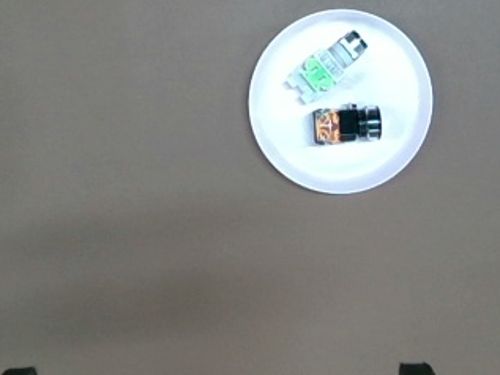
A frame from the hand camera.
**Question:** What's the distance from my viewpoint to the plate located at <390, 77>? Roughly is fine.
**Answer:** 62 cm

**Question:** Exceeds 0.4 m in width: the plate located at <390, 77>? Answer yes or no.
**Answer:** no

